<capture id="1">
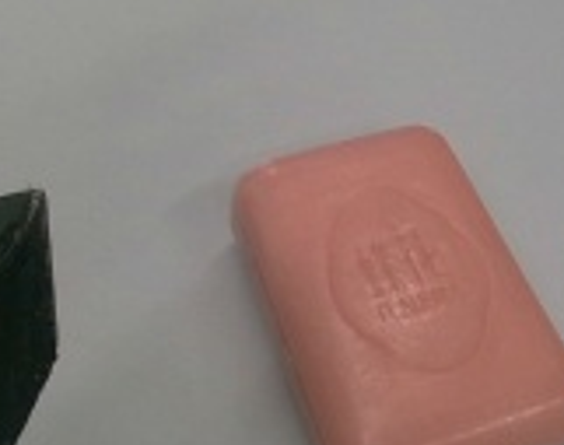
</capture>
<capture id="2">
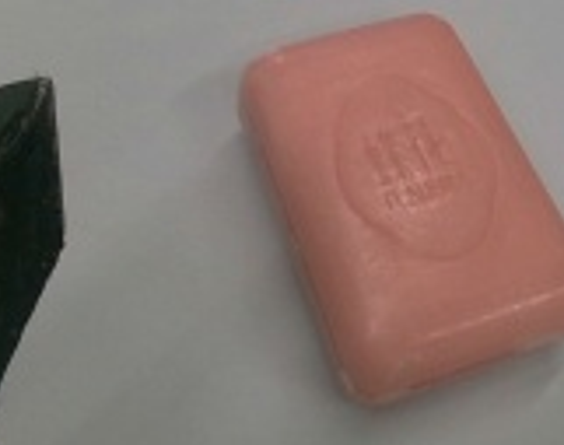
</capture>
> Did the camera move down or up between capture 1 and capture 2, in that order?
down
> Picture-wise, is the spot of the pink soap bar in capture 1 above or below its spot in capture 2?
below
